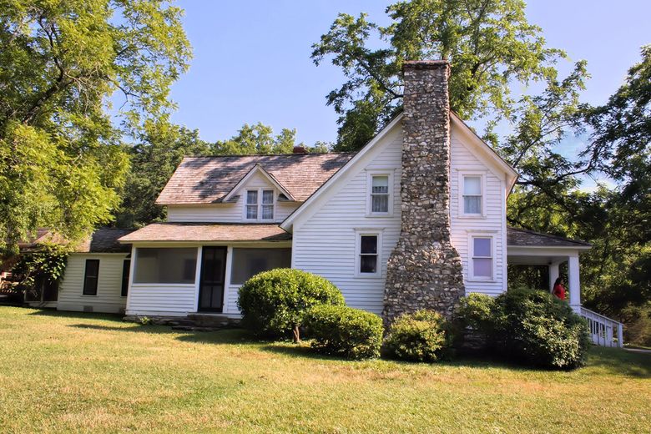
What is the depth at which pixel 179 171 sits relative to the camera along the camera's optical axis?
80.9 feet

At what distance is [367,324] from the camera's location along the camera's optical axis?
1272cm

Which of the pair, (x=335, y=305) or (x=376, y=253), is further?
(x=376, y=253)

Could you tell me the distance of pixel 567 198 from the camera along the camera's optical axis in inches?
1018

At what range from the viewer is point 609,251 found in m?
25.4

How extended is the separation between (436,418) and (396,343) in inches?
231

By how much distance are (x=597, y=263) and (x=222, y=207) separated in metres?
19.1

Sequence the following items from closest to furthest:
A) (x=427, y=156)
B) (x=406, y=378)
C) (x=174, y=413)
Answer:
1. (x=174, y=413)
2. (x=406, y=378)
3. (x=427, y=156)

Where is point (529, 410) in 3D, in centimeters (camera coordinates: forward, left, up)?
(809, -315, -298)

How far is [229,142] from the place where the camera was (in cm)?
4425

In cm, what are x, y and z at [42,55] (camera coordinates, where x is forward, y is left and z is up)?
(1748, 942, 539)

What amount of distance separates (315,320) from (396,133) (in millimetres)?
7869

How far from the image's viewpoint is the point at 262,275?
50.5ft

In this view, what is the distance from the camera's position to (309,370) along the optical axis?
10.7 metres

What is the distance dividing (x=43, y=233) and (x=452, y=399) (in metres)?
25.9

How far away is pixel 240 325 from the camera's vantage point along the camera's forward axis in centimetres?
1731

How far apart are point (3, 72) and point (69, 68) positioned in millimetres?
1933

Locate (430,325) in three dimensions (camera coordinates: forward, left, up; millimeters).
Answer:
(13344, -2667, -2752)

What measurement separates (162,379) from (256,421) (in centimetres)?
288

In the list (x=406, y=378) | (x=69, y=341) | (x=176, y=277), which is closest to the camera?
(x=406, y=378)

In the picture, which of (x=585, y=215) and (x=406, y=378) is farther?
(x=585, y=215)

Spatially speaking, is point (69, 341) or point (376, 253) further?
point (376, 253)

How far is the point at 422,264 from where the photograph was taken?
51.6 feet
